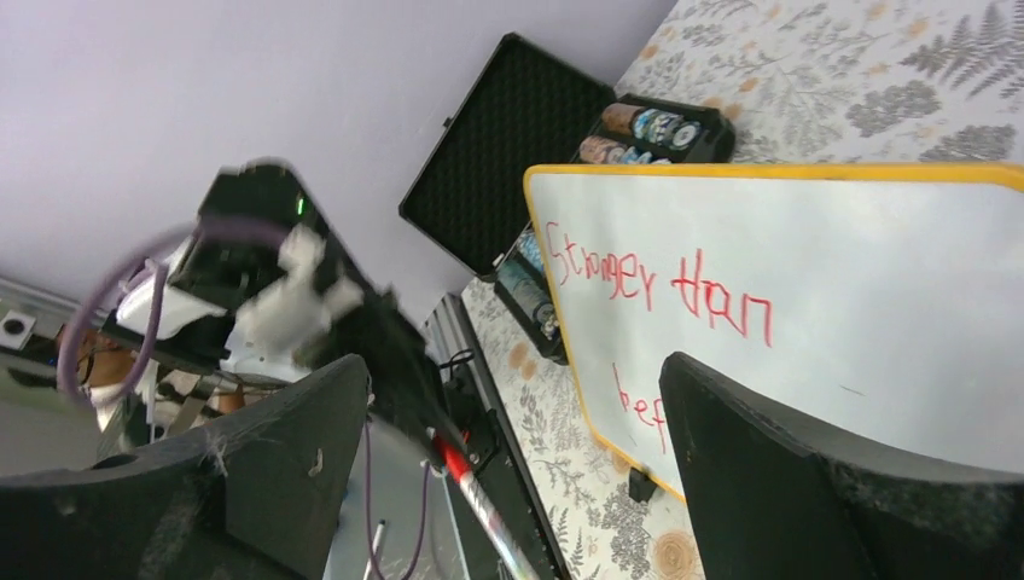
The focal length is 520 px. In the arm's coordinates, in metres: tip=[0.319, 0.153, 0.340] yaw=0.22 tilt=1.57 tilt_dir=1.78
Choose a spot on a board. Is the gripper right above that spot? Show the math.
Board: at (826, 277)
Going straight down, the gripper lands at: (927, 557)
Gap right in the image: about 0.057 m, ignoring height (the point only appears left of the landing spot because of the viewpoint)
Gap up in the image: about 0.073 m
Image right, in the arm's axes = (cos(yaw), sin(yaw)) = (cos(0.22), sin(0.22)) = (0.976, 0.218)
Image up, in the arm's axes = (-sin(yaw), cos(yaw)) = (-0.218, 0.976)
Move = gap right * image right + gap up * image up = 0.057 * (0.976, 0.218) + 0.073 * (-0.218, 0.976) = (0.040, 0.084) m
Goal = tip + move = (0.319, 0.153) + (0.040, 0.084) = (0.359, 0.237) m
Distance to move = sqrt(0.040^2 + 0.084^2) = 0.093 m
Lined up (within 0.02 m)? 0.093 >= 0.02, so no
